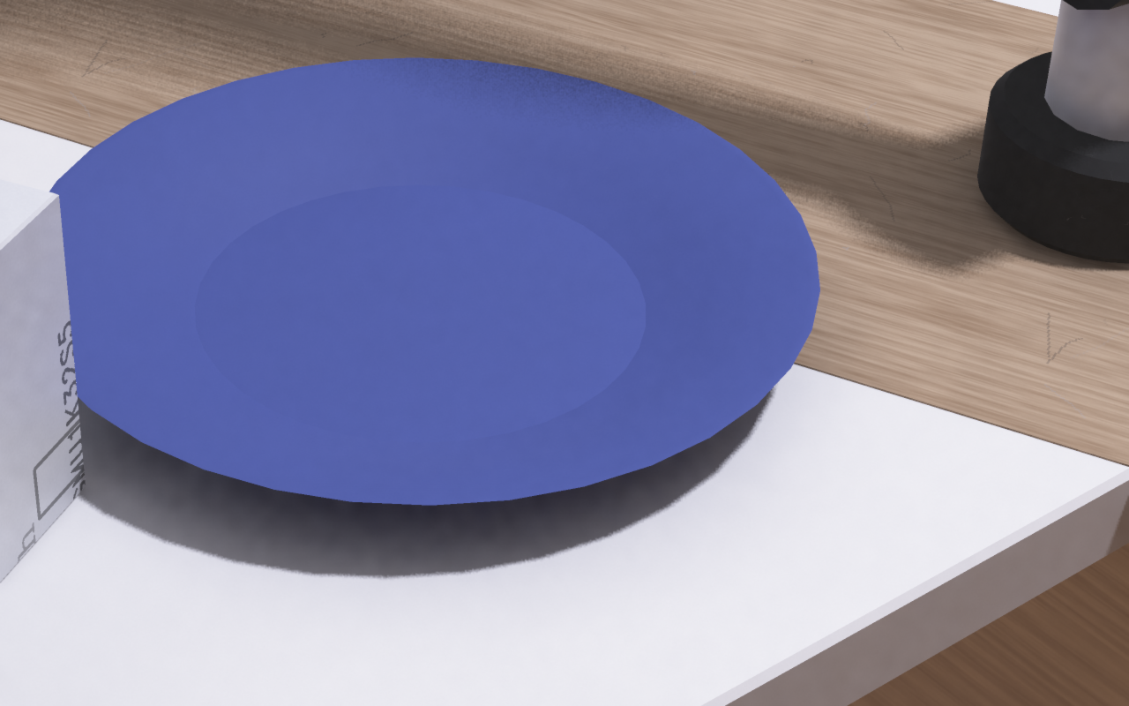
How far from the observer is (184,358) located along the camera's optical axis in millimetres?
700

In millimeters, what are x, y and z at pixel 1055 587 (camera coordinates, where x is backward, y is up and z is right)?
(-1686, -156, 327)

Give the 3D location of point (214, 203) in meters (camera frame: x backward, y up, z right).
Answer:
(-0.762, 0.045, -0.105)

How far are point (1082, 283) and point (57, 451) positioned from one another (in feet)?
1.02

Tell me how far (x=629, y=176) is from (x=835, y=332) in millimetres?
87

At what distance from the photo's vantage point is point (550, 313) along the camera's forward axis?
0.73 metres

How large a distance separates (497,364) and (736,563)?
0.10 m

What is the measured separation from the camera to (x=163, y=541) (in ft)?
2.13

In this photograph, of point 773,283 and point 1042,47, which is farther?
point 1042,47

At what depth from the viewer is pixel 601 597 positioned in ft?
2.09

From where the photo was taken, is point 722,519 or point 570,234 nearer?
point 722,519

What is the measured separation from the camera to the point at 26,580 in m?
0.63

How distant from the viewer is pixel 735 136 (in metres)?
0.82

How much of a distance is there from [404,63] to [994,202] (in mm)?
192

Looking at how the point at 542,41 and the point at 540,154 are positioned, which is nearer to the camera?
the point at 540,154

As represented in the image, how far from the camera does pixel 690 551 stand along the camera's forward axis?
0.65m

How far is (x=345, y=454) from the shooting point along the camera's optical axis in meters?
0.66

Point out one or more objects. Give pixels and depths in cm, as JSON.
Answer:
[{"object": "plate", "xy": [428, 281], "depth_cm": 74.0}]
